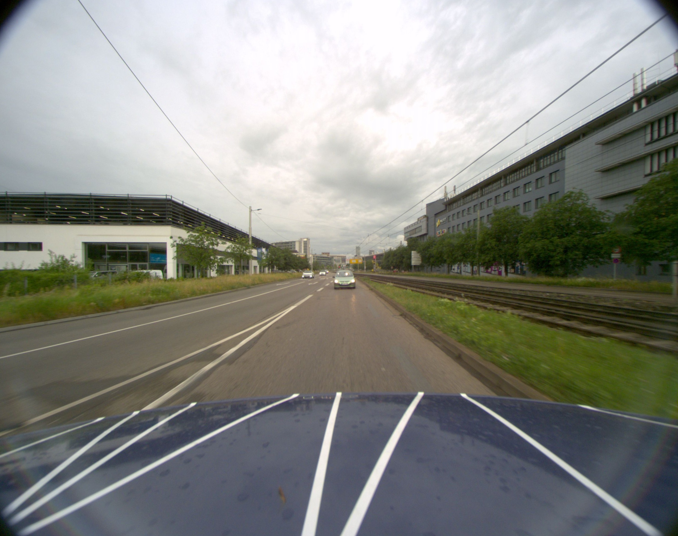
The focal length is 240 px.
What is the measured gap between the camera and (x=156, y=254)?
56305 millimetres

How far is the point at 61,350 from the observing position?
19.4 ft

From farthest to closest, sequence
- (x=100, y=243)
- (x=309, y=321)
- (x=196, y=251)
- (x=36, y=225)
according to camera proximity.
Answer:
(x=100, y=243) → (x=36, y=225) → (x=196, y=251) → (x=309, y=321)

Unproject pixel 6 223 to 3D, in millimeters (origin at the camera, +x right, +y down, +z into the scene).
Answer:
(-51884, -6884, 37998)

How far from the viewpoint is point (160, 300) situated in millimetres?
13217

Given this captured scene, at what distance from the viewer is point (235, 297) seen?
54.3 ft

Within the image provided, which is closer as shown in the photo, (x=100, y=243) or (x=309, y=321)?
(x=309, y=321)

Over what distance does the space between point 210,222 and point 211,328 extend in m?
52.4

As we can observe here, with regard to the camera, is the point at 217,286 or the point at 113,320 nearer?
the point at 113,320

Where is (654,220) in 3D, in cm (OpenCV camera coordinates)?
(2584, -383, 1983)

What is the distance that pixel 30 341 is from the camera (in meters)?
6.89

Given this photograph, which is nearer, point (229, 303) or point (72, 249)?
point (229, 303)

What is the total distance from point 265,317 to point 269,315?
52 centimetres

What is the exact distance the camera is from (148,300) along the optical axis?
12.5 metres

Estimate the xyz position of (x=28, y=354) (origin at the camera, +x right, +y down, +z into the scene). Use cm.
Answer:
(-725, 202, 566)

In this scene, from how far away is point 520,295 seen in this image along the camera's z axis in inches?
548

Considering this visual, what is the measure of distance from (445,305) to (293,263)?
55761 millimetres

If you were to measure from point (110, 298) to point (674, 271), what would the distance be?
872 inches

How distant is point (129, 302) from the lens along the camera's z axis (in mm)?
11705

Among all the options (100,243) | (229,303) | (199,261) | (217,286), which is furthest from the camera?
(100,243)

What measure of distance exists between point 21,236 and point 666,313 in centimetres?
6216

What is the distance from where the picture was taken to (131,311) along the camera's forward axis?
11.4m

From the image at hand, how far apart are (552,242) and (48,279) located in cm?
4238
